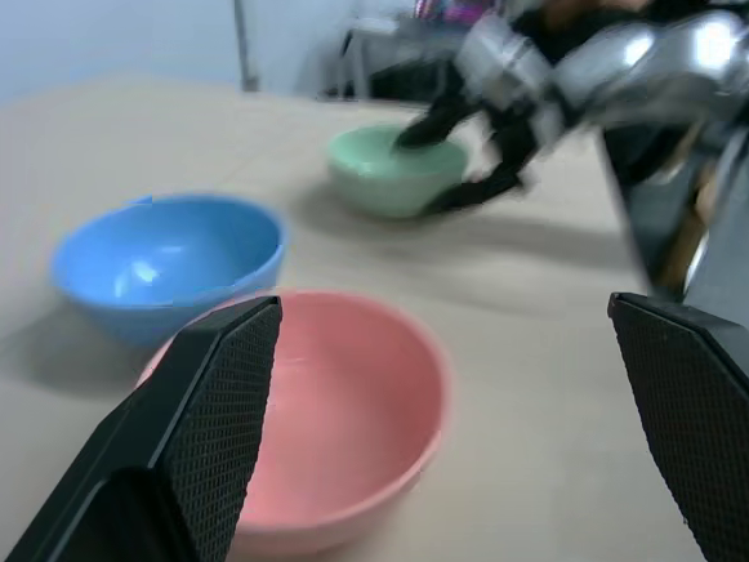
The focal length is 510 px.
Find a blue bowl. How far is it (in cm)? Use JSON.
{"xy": [157, 262], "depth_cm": 35.6}
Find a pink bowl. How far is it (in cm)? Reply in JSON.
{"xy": [357, 401], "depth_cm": 27.0}
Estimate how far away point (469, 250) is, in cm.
42.2
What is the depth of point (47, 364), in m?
0.299
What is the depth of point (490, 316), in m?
0.354
